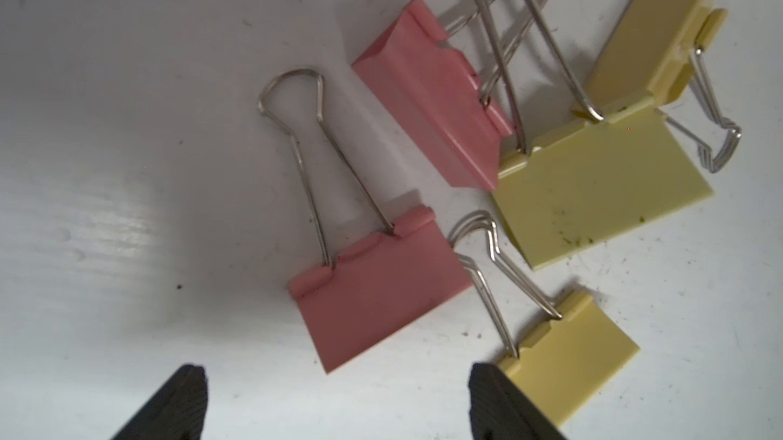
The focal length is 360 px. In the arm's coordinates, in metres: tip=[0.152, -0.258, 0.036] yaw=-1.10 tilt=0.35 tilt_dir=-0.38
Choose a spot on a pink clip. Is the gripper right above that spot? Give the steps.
Pink clip: at (418, 75)
Where the gripper would land: (325, 336)
Gap right in the picture ~ 0.024 m
Gap up in the picture ~ 0.072 m
Picture right, in the arm's axes = (cos(yaw), sin(yaw)) = (cos(-1.10), sin(-1.10)) = (0.454, -0.891)
Picture up, in the arm's axes = (-sin(yaw), cos(yaw)) = (0.891, 0.454)
Move = gap right * picture right + gap up * picture up = 0.024 * (0.454, -0.891) + 0.072 * (0.891, 0.454) = (0.075, 0.011) m
New position = tip + move = (0.152, -0.258) + (0.075, 0.011) = (0.227, -0.247) m
Distance to move = sqrt(0.075**2 + 0.011**2) = 0.076 m
Lined up (within 0.02 m)? 0.076 >= 0.02, so no
